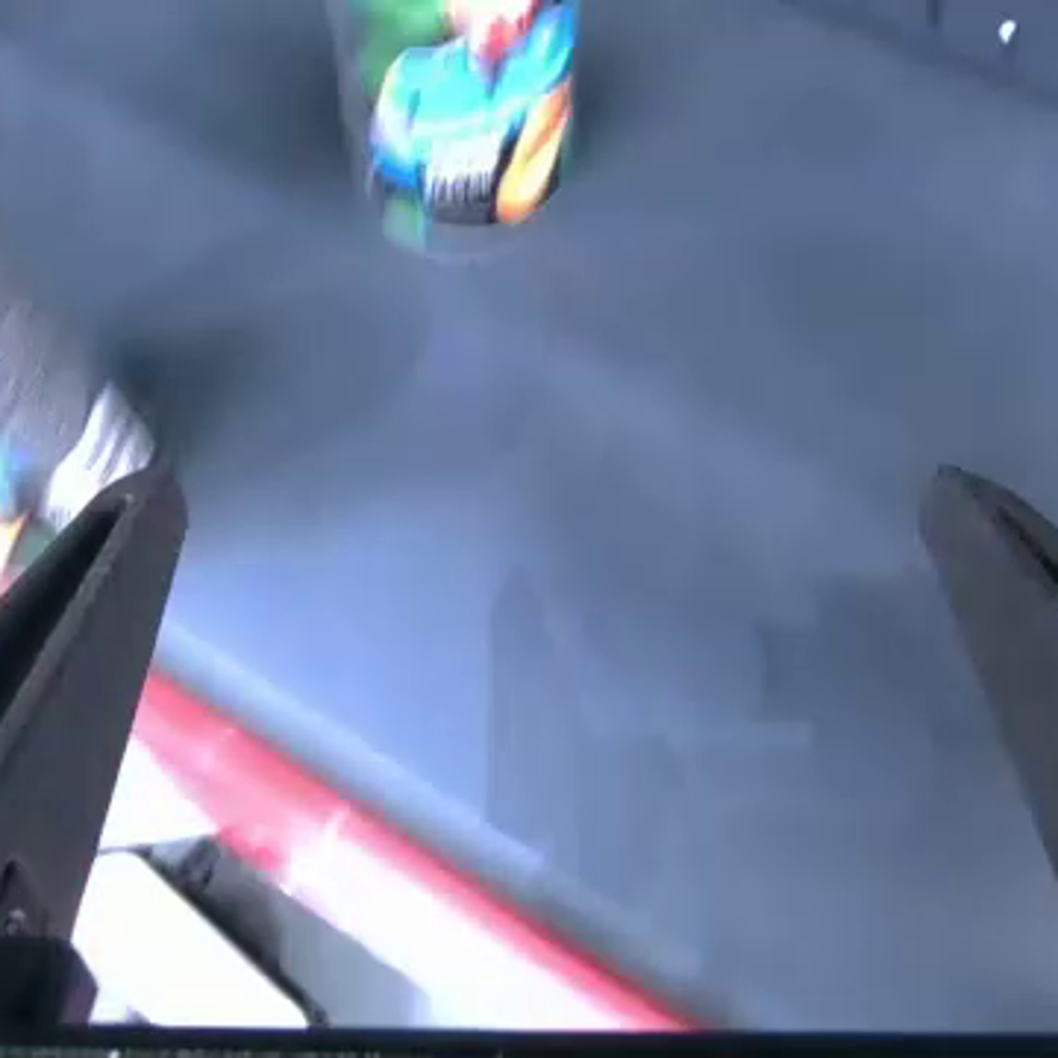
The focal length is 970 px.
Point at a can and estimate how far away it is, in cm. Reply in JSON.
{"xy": [451, 63], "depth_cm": 23.0}
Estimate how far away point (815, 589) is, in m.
0.254
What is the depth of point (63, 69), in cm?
32.8
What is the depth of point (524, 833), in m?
0.232
